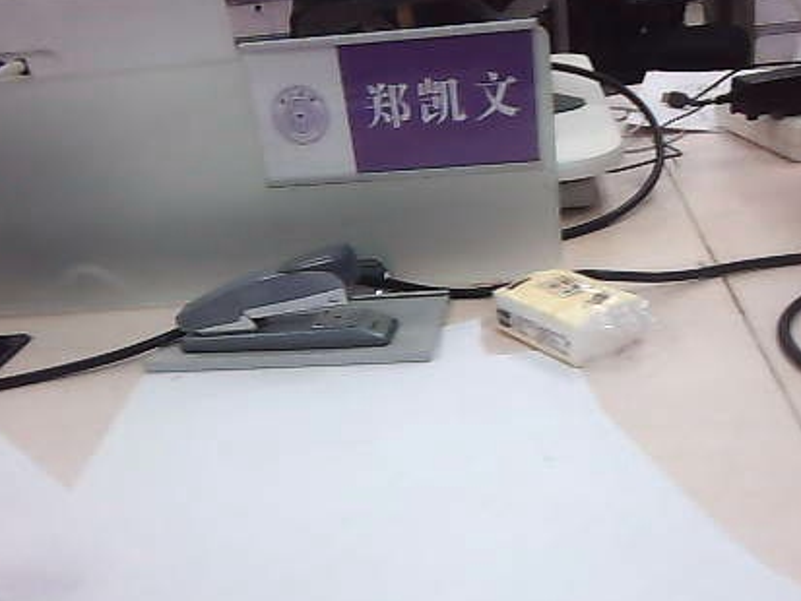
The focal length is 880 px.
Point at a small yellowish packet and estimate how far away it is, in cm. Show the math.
Pixel: (571, 313)
Edges: (500, 288), (635, 342)
Size in the image = sqrt((635 - 500)^2 + (342 - 288)^2) = 145 px
Real size ≈ 8.6 cm
Depth = focal length * real size / size in the image = 880 * 8.6 / 145 = 52.2 cm
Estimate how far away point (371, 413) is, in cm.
47.0
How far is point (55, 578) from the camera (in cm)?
37.8
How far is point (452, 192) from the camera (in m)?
0.578
